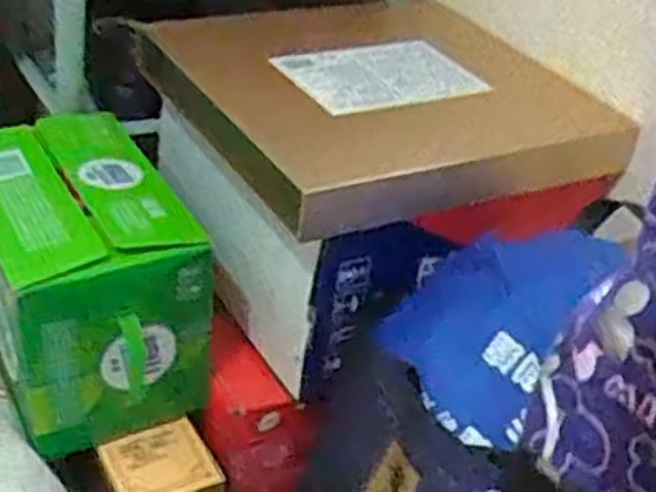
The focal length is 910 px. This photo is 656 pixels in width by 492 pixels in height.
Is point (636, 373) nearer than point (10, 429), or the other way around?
point (636, 373)

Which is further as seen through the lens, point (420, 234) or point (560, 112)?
point (560, 112)

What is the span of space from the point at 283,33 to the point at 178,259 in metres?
0.434

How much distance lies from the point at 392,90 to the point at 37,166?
36.9cm

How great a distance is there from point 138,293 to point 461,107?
1.319ft

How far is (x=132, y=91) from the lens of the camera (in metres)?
1.108

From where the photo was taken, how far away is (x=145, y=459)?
87.9 centimetres

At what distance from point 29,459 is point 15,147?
1.015ft

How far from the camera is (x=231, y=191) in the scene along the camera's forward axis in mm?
951

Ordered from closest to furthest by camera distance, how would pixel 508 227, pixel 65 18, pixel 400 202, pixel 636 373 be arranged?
1. pixel 636 373
2. pixel 400 202
3. pixel 508 227
4. pixel 65 18

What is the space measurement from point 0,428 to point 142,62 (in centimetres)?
46.5

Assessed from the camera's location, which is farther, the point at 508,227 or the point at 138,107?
the point at 138,107

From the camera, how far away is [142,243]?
842 millimetres

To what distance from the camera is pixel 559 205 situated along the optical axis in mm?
929

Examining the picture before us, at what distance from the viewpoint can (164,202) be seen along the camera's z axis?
877 mm

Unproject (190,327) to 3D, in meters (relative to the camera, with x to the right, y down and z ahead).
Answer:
(-0.129, 0.077, 0.851)

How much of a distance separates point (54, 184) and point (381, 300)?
13.50 inches

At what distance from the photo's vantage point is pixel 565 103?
97.5 cm

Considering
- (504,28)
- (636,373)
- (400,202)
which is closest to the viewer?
(636,373)

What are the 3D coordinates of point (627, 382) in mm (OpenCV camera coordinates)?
(107, 49, 323)

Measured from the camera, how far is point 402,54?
100.5 centimetres

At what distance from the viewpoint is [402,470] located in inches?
30.22

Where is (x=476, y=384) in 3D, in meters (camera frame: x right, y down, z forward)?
(0.121, 0.113, 0.740)
